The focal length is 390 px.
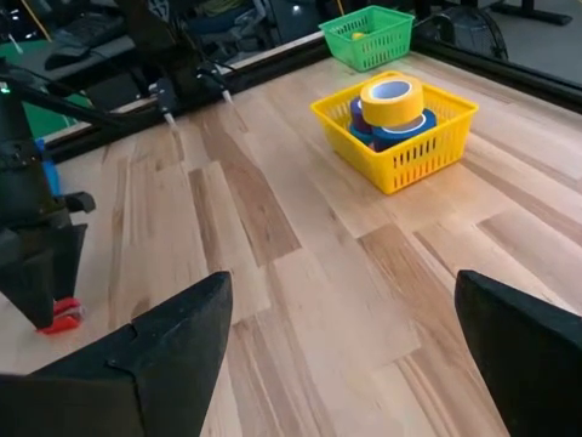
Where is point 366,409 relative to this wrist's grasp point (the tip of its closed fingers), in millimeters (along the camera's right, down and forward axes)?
(29, 95, 123)

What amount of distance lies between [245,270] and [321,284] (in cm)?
7.7

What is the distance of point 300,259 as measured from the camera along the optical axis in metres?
0.346

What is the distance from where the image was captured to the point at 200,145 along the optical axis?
589mm

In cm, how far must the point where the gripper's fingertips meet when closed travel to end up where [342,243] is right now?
23.8

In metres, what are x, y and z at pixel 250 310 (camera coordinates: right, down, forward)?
(-0.032, 0.073, 0.317)

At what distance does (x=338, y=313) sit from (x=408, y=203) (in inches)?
5.21

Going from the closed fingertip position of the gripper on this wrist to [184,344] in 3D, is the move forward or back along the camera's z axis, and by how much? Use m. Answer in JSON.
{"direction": "back", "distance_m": 0.032}

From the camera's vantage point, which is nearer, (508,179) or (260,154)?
(508,179)

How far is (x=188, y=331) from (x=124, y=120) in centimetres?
70.4

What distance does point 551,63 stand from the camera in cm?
220.7

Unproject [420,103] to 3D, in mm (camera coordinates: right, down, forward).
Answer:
(123, -109, 367)

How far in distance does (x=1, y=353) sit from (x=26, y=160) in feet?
0.603

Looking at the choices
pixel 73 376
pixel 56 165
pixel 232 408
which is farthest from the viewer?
pixel 56 165

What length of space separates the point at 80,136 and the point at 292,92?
1.269 ft

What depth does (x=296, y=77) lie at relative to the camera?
69.9 cm

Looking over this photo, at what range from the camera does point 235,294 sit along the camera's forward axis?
33.7 cm

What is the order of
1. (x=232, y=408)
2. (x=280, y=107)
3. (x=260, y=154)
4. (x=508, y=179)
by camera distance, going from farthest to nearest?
1. (x=280, y=107)
2. (x=260, y=154)
3. (x=508, y=179)
4. (x=232, y=408)

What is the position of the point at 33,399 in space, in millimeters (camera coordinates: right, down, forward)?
(-26, 18, 41)

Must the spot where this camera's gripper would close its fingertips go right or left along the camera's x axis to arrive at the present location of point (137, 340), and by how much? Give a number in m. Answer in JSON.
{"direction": "left", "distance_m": 0.043}

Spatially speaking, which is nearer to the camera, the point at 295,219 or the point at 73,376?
the point at 73,376

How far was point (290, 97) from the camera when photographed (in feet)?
2.078

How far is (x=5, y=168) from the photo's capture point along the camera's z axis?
29.9 centimetres

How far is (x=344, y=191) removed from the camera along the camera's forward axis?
0.402m

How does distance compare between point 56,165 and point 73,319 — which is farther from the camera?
point 56,165

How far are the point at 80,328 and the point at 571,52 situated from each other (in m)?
2.846

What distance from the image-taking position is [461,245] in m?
0.303
